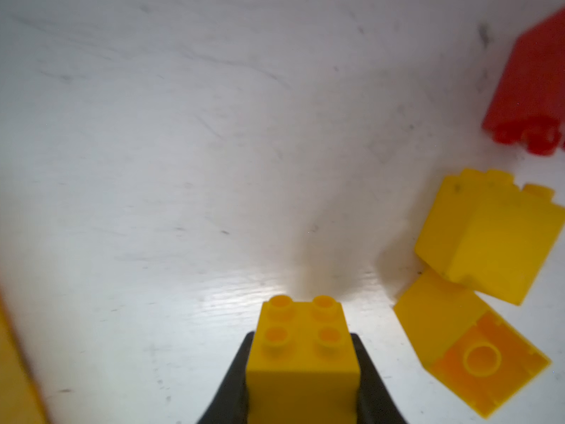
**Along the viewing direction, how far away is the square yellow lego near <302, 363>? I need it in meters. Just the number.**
0.070

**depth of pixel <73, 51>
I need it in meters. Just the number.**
0.125

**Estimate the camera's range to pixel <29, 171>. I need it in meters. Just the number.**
0.140

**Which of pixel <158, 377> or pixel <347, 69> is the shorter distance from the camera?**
pixel <347, 69>

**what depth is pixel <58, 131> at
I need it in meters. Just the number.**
0.134

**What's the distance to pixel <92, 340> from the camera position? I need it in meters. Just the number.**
0.155

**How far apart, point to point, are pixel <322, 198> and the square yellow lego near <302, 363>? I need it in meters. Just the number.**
0.071

